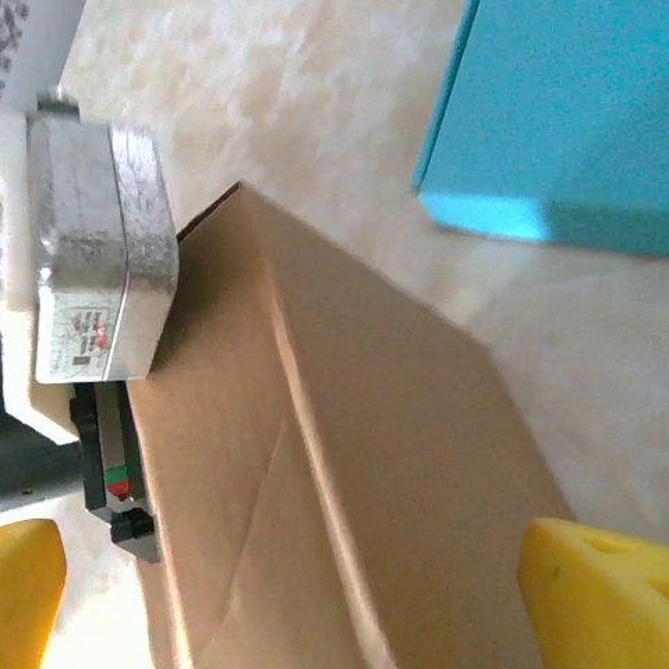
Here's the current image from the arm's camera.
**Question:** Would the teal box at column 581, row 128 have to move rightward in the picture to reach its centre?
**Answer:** no

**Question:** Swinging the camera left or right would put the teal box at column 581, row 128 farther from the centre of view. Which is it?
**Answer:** left

